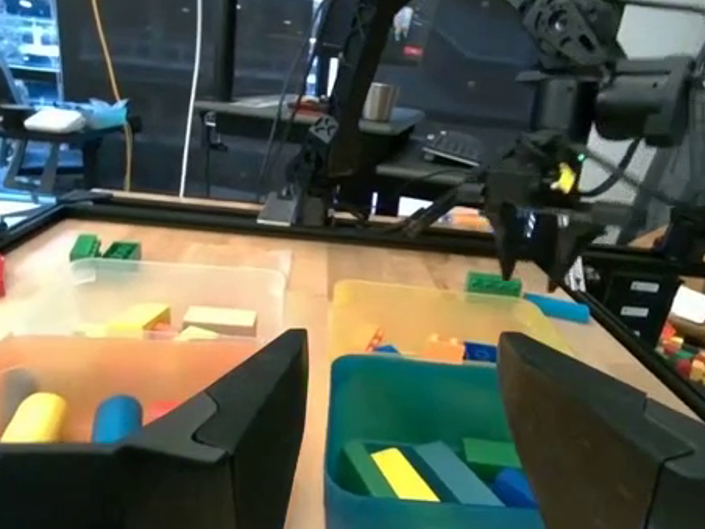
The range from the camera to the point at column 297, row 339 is 99 millimetres.
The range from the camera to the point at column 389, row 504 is 234 millimetres.
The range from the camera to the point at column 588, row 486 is 71 millimetres.
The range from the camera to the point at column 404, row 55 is 1456 millimetres.
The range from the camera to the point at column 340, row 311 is 471 millimetres.
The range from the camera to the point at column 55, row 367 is 326 millimetres.
